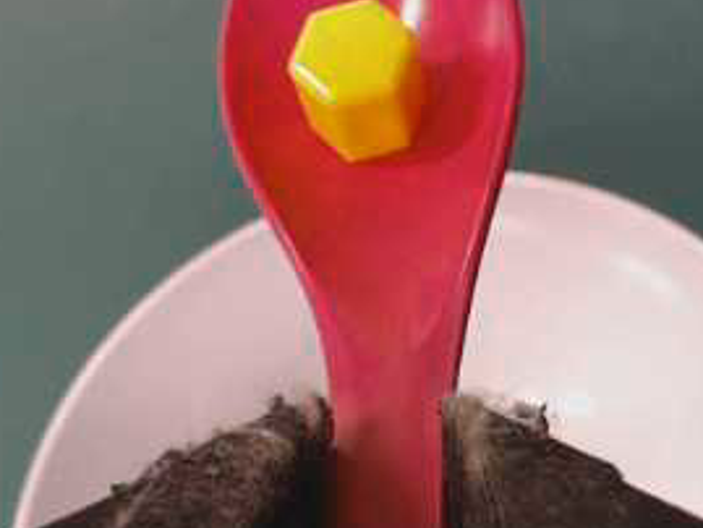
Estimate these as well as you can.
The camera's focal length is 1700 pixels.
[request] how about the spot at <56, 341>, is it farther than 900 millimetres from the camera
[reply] no
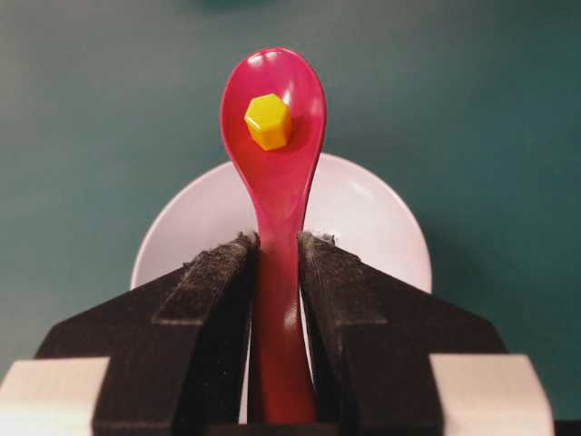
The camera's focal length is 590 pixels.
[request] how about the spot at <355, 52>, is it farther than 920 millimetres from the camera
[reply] no
